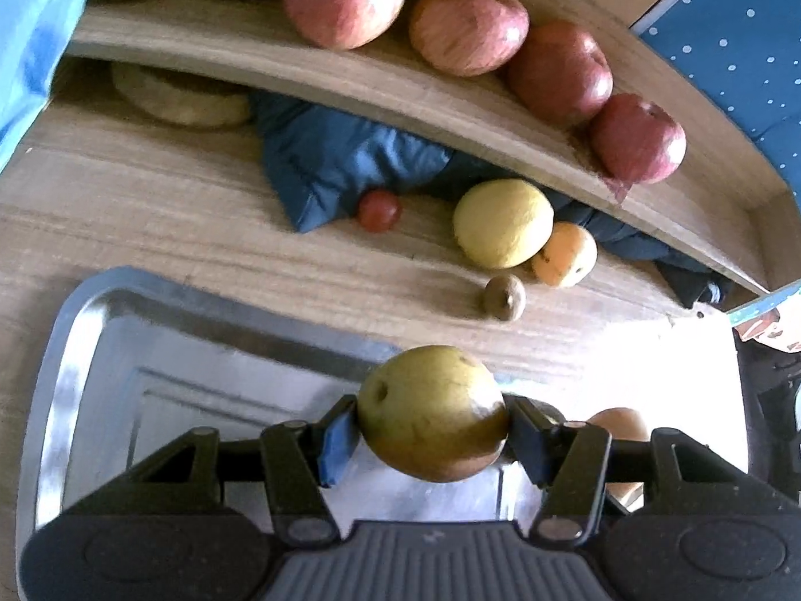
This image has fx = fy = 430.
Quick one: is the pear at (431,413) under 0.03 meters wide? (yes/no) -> no
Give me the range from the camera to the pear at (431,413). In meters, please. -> approx. 0.118 meters
